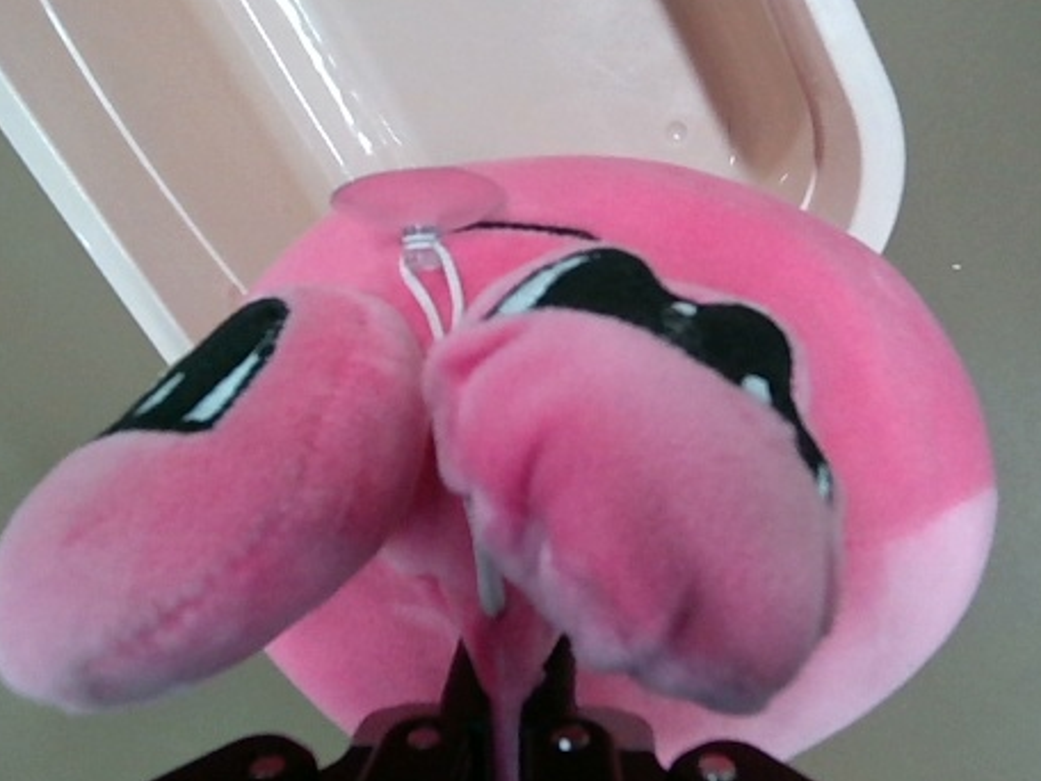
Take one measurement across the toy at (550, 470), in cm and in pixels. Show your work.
True span ~ 19.9 cm
Opposite edges: (146, 396), (988, 551)
Span in pixels = sqrt((988 - 146)**2 + (551 - 396)**2) = 856 px
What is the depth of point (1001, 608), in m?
0.45
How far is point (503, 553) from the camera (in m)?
0.16
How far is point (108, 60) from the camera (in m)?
0.32
